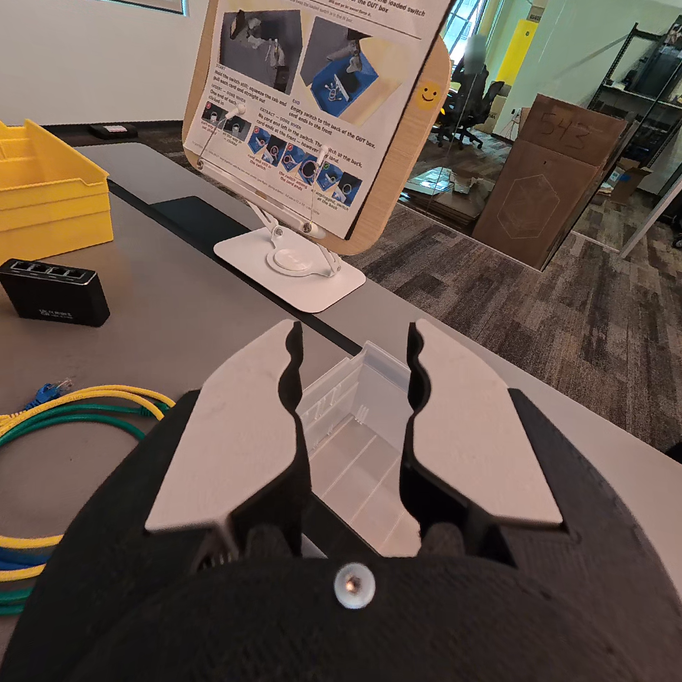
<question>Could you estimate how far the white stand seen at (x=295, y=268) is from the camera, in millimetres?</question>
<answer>I'd say 583 millimetres.</answer>
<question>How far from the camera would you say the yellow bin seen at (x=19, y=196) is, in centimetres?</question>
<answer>I'd estimate 43.0 centimetres.</answer>
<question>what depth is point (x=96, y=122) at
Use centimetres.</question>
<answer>It's roughly 265.3 centimetres from the lens.</answer>
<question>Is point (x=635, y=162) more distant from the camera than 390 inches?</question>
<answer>No</answer>
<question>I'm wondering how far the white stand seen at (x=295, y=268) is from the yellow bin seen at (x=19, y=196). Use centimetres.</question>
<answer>The distance is about 33.9 centimetres.</answer>
